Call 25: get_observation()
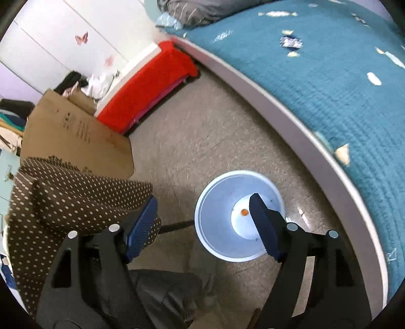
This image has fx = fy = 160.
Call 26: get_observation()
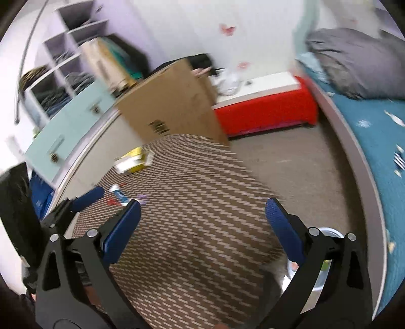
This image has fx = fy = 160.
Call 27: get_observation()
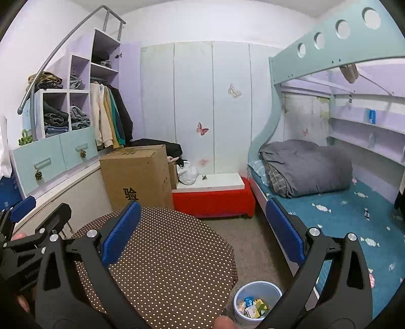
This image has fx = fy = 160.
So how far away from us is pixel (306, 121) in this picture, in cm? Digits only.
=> 151.4
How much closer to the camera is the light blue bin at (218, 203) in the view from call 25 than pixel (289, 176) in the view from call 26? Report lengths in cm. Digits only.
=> 38.2
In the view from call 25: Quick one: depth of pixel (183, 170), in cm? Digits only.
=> 84.2
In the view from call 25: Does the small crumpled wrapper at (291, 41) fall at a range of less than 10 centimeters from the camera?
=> No.
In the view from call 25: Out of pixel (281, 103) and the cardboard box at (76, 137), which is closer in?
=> pixel (281, 103)
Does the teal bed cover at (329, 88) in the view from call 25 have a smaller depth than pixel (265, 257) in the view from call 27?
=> Yes.
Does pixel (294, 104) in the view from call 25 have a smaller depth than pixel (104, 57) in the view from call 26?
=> Yes.
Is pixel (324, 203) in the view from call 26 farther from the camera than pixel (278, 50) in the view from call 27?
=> No.
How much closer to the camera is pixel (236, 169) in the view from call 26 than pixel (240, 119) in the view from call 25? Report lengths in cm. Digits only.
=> 55.0
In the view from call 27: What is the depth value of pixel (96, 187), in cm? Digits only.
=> 92.1
